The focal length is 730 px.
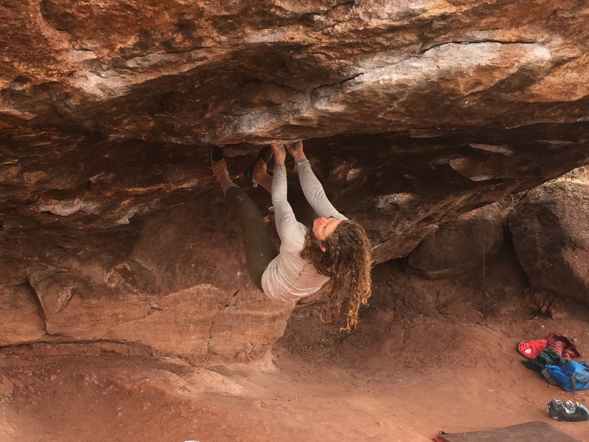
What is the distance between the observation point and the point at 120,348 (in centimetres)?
536

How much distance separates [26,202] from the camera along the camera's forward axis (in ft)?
13.4

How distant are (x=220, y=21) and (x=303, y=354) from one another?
15.0 ft

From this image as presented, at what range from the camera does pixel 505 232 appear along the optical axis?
26.8ft

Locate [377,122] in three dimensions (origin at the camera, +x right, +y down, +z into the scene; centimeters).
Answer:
(39, -47, 367)

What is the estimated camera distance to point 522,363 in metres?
7.02

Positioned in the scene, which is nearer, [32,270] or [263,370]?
[32,270]

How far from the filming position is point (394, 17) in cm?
280

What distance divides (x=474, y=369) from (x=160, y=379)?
3121 millimetres

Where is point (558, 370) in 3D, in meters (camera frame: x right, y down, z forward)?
(2.30, 1.33, 6.70)

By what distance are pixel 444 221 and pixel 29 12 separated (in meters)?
5.14

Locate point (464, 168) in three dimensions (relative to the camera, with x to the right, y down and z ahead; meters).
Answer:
(1.18, -0.36, 5.39)

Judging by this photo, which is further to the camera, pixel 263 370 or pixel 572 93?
pixel 263 370

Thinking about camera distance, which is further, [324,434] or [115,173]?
[324,434]

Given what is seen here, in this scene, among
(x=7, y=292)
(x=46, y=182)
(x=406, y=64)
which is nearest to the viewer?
(x=406, y=64)

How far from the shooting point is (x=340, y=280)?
369 cm

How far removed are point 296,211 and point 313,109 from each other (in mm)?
1369

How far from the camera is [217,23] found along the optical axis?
2.73 m

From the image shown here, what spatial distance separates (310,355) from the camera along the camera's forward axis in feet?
22.5

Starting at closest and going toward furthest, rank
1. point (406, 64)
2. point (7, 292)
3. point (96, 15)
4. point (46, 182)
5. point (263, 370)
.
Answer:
point (96, 15) → point (406, 64) → point (46, 182) → point (7, 292) → point (263, 370)

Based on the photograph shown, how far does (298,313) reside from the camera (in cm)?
706

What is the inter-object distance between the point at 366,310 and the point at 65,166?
4.39 m

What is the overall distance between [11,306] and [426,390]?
3660 millimetres
